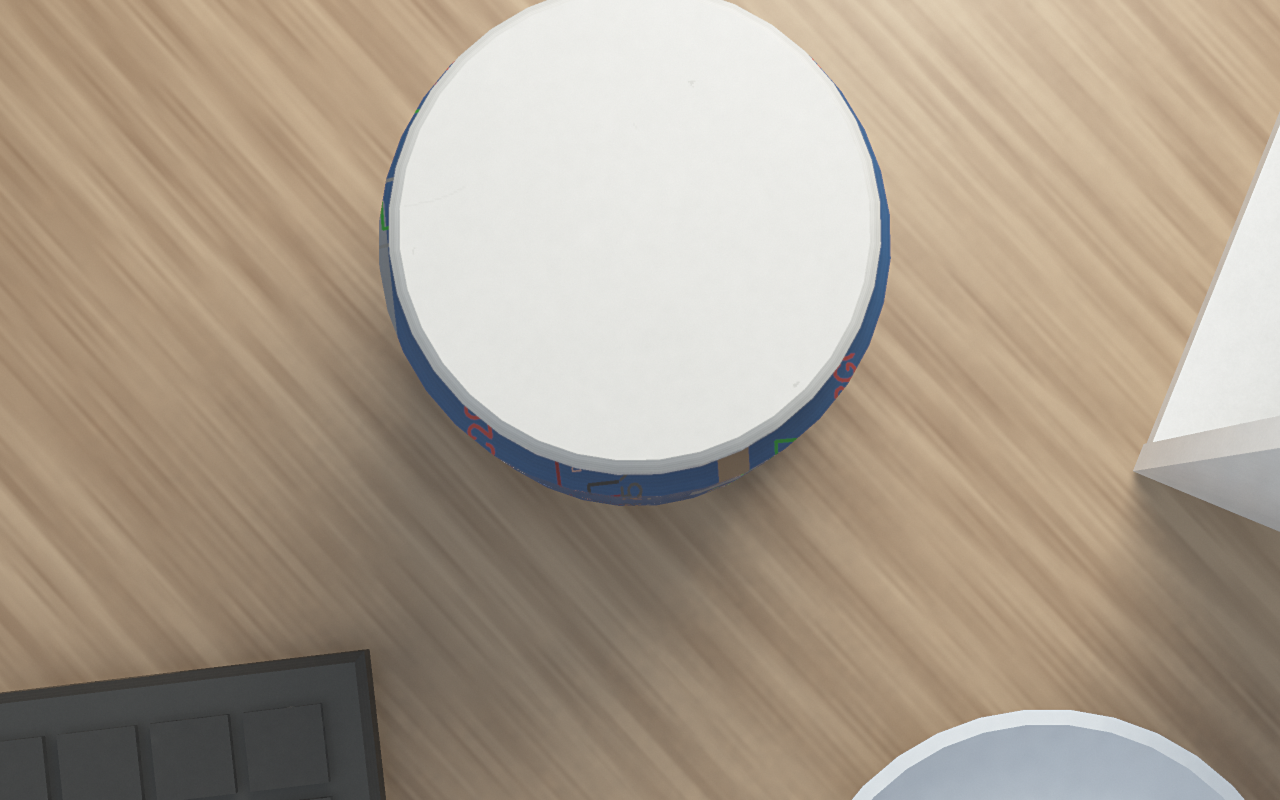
farther from viewpoint the spot at pixel [578, 52] vs the spot at pixel [913, 503] - the spot at pixel [913, 503]
3D distance between the jar near [634, 245] and the spot at pixel [54, 208] - 17.0 cm
the spot at pixel [649, 433] to the spot at pixel [578, 52] dist - 6.5 cm
the spot at pixel [54, 208] camera range - 51.8 cm
the spot at pixel [688, 39] depth estimate - 40.4 cm
